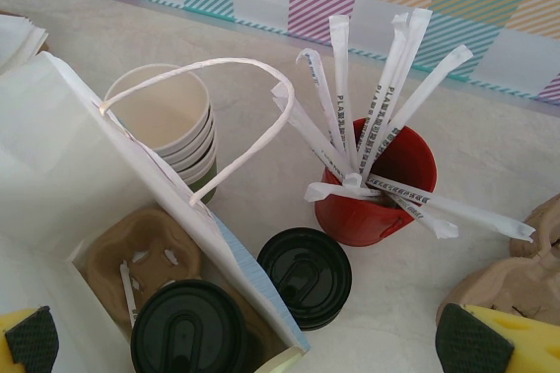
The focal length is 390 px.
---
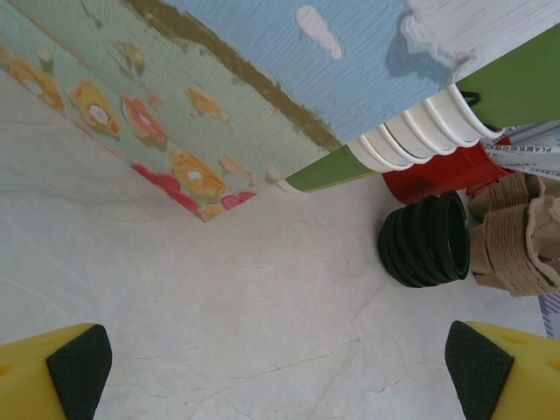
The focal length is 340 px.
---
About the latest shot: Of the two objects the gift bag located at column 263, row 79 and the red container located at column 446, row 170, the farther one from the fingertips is the red container.
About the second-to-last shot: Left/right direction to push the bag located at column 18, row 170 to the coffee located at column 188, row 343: right.
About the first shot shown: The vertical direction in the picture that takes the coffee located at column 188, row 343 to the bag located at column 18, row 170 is up.
